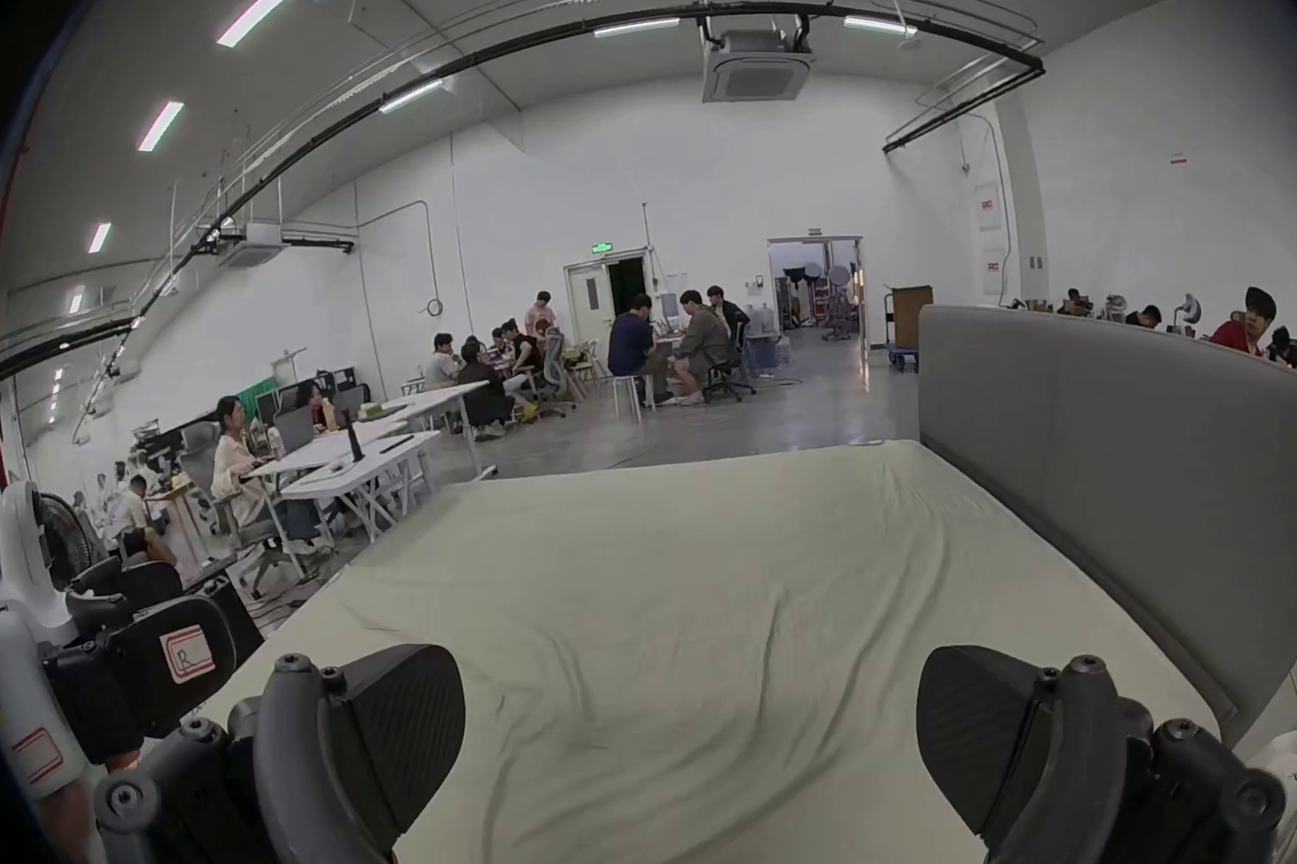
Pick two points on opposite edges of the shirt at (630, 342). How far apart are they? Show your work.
Physical size ≈ 61.9 cm
Endpoints: (628, 375), (633, 313)
Size in pixels = √((633 − 628)² + (375 − 313)²) = 62 px
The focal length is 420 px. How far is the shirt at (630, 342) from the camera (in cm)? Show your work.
Depth = focal length × physical size / size in pixels = 420 × 61.9 / 62 = 419.3 cm
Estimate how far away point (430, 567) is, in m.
1.01
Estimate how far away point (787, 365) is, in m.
6.16
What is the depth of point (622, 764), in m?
0.48
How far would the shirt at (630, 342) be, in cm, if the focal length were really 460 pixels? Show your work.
Depth = focal length × physical size / size in pixels = 460 × 61.9 / 62 = 459.3 cm
